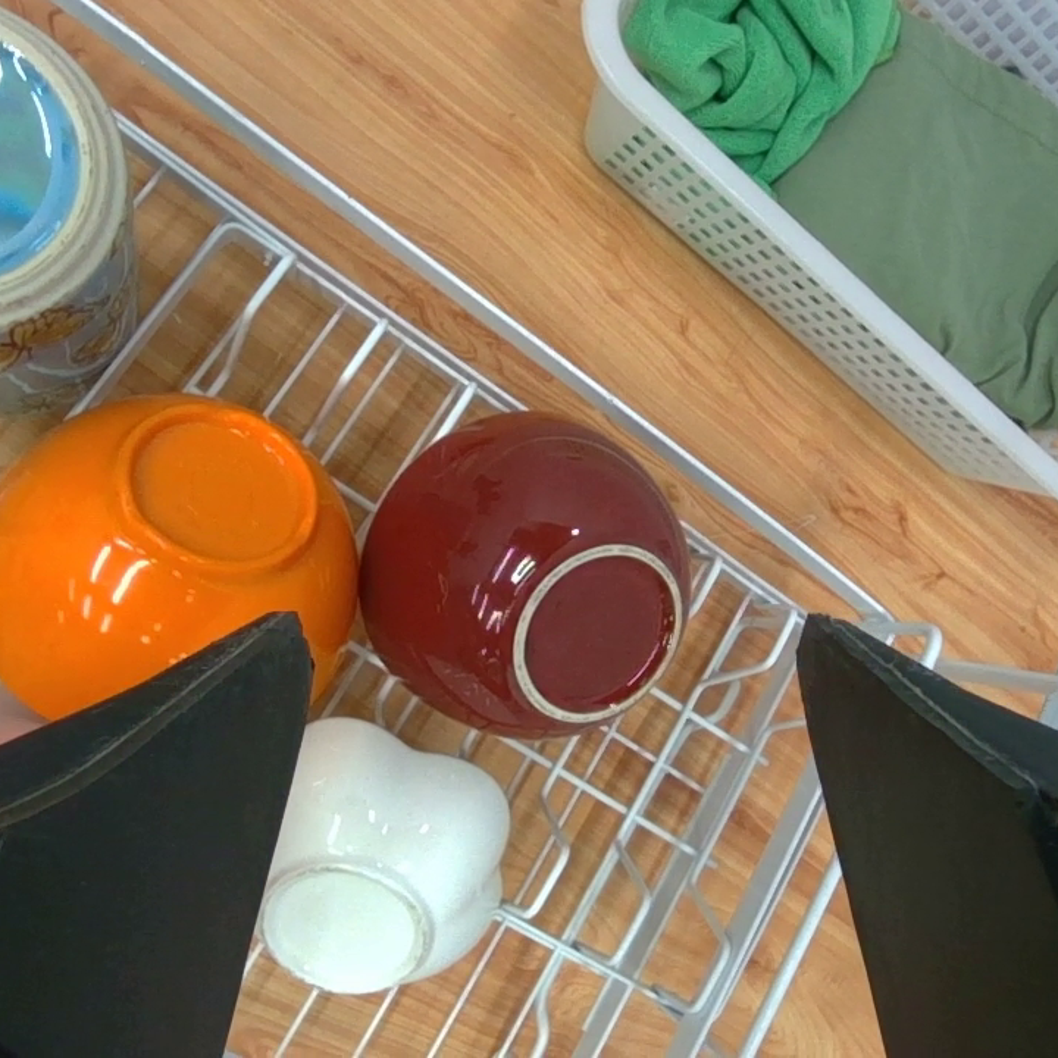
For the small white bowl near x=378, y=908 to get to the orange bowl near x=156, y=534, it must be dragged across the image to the left.
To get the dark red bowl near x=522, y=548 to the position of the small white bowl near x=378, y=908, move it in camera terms 4.3 cm left, 10.8 cm down and 0.3 cm back.
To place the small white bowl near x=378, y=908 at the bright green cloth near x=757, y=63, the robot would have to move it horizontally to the right in the image.
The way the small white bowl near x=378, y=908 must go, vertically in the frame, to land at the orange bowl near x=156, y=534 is up.
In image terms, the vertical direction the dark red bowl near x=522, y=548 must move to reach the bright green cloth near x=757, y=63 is up.
